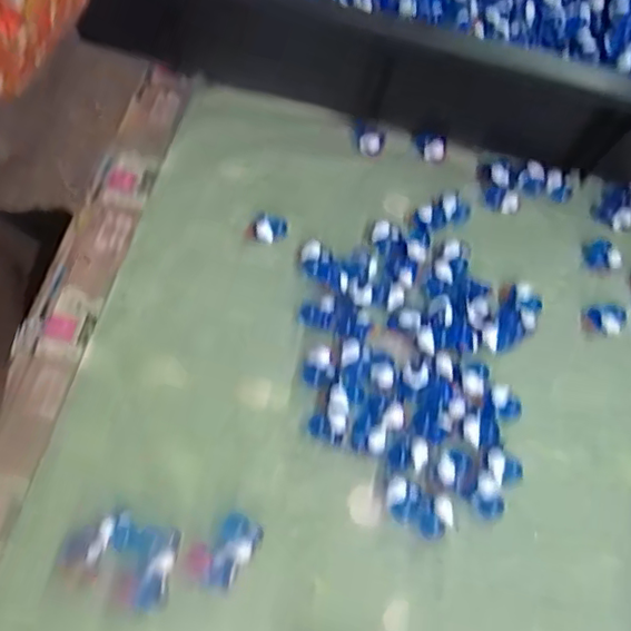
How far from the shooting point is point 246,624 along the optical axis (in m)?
0.29

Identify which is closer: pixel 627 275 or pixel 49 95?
pixel 627 275

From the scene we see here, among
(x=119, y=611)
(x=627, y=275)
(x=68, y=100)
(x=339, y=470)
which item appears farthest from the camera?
(x=68, y=100)

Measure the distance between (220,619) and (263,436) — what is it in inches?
3.11

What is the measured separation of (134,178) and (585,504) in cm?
29.9

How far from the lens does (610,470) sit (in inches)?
13.18

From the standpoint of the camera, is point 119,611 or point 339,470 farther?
point 339,470

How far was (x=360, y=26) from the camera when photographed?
30.4cm

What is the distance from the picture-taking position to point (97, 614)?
0.28m

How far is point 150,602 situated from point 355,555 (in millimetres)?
93

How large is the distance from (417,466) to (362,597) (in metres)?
0.06

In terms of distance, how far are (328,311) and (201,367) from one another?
2.87 inches

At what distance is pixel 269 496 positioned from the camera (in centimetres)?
31.3

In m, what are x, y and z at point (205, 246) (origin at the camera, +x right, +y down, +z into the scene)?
(-0.065, -0.042, 0.357)

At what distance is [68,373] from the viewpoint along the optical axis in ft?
1.06

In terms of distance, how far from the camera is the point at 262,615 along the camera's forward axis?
29.4cm

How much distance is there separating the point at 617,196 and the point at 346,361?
196mm

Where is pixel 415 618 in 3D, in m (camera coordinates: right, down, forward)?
(0.042, 0.130, 0.304)

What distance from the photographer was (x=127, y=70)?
124.7 centimetres

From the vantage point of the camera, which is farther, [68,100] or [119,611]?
[68,100]

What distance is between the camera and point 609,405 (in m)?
0.34

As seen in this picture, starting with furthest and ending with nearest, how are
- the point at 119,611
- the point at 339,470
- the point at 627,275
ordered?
the point at 627,275 > the point at 339,470 > the point at 119,611

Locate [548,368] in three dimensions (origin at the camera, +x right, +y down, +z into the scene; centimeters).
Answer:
(12.0, 2.5, 34.8)
